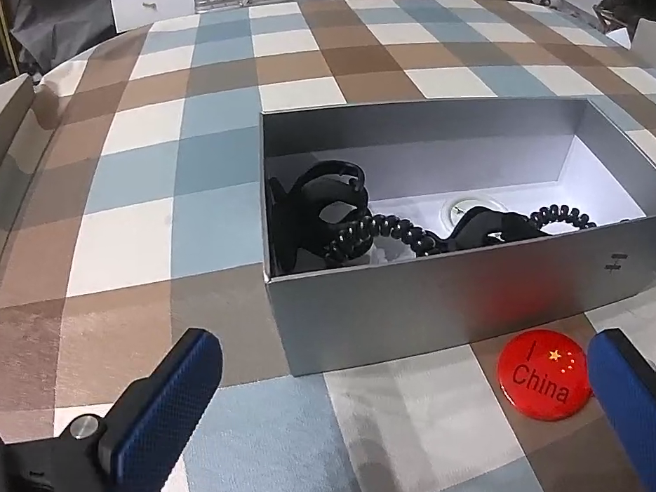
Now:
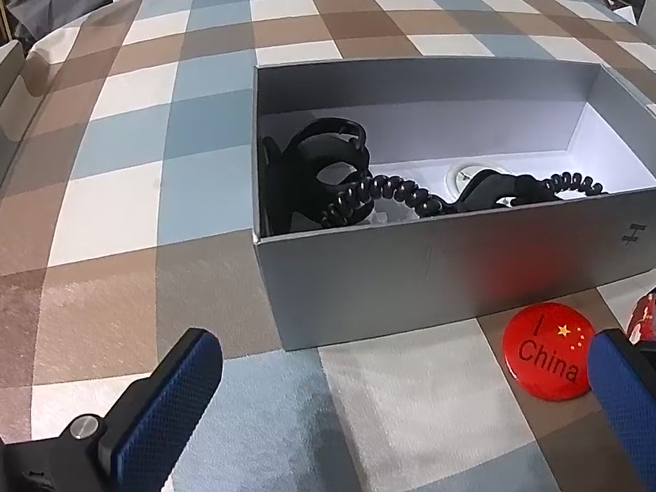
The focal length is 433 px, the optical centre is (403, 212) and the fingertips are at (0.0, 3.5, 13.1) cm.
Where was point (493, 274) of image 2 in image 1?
[485, 304]
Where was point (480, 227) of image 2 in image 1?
[472, 263]
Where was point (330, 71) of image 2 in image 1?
[331, 116]
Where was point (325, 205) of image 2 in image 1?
[328, 242]
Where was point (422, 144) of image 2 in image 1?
[418, 180]
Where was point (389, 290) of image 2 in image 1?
[388, 321]
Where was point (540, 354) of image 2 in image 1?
[533, 378]
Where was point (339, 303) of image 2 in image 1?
[342, 332]
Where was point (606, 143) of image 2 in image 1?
[594, 174]
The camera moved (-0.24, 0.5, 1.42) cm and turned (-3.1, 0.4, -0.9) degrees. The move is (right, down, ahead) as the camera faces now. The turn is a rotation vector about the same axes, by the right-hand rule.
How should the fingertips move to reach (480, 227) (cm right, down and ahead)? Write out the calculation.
Same point in image 1: (472, 263)
Lens distortion: small
Corrected for the turn = (472, 263) rotated by (3.1, -0.4, 0.9) degrees = (468, 240)
Shift in y = 240 - 227 = 13 px
Pixels from centre = 240 - 212 = 28 px
Depth = (focal length * move down - pixels from centre * move ahead) / shift = (433 * 0.5 - 28 * 1.42) / 13 = (216.5 - 39.76) / 13 = 176.74 / 13 = 13.6 cm
Right of the camera = (x - centre x) * depth / focal length = (480 - 403) * 13.6 / 433 = 2.4 cm
Down from the camera = (y - centre y) * depth / focal length = (227 - 212) * 13.6 / 433 = 0.5 cm
From the fingertips = (right, down, depth) - fingertips = (2.4, 0.5, 13.6) - (0.0, 3.5, 13.1) = (2.4, -3.0, 0.5) cm
Between the fingers? no
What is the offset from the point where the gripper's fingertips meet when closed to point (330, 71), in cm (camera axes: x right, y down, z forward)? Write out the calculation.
Same point in image 1: (331, 116)
Lens distortion: too large to triangulate
Depth by eye ~ 17.7 cm
Right of the camera ~ -3.1 cm
Down from the camera ~ -6.0 cm
From the fingertips = (right, down, depth) - fingertips = (-3.1, -6.0, 17.7) - (0.0, 3.5, 13.1) = (-3.1, -9.5, 4.6) cm
Between the fingers? no
